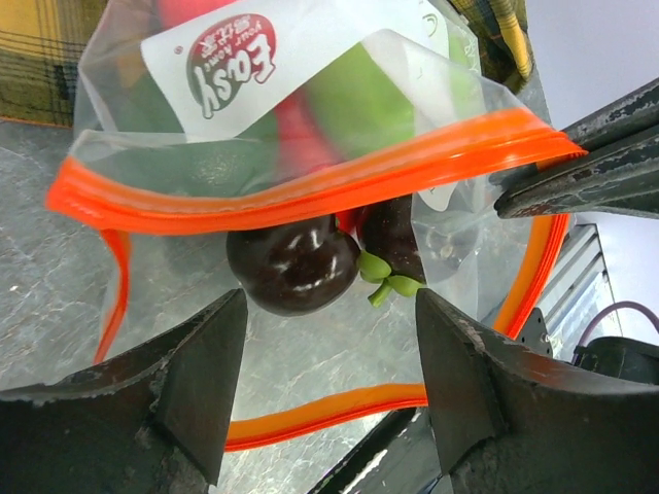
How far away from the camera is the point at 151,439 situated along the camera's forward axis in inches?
2.85

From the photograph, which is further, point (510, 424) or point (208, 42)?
point (208, 42)

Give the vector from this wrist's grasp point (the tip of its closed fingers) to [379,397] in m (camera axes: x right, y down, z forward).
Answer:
(0.019, 0.039, 0.006)

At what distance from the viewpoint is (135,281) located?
213mm

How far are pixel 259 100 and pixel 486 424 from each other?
0.280 ft

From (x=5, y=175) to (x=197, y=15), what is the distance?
144mm

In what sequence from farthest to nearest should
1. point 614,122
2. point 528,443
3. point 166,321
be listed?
point 166,321 > point 614,122 > point 528,443

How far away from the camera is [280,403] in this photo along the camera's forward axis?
260 millimetres

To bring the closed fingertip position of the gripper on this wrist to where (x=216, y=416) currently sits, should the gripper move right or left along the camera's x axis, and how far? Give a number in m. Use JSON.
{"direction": "left", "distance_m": 0.031}

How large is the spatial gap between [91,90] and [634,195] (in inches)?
5.79

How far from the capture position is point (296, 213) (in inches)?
3.14

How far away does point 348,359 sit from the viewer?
0.967 ft

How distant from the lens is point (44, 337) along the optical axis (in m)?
0.188

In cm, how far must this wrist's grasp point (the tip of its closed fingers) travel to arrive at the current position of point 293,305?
4.5

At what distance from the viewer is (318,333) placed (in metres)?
0.280

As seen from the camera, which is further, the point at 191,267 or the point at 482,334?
the point at 191,267

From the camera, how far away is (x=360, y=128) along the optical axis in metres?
0.091

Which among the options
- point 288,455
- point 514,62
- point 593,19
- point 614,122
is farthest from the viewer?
point 593,19

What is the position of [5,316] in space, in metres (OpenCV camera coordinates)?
(-0.149, 0.032, 0.180)

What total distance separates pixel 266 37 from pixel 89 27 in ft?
0.539

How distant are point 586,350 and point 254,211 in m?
0.338

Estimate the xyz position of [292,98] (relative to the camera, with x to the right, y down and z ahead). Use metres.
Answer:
(-0.010, -0.034, 0.091)

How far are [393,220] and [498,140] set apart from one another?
125 mm

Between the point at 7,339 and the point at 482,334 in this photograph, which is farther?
the point at 7,339

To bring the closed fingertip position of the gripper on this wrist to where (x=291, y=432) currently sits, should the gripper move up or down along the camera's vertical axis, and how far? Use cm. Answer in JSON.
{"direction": "down", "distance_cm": 5.1}

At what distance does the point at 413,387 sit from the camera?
0.160 meters

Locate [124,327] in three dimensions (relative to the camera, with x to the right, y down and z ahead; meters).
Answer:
(-0.111, 0.043, 0.208)
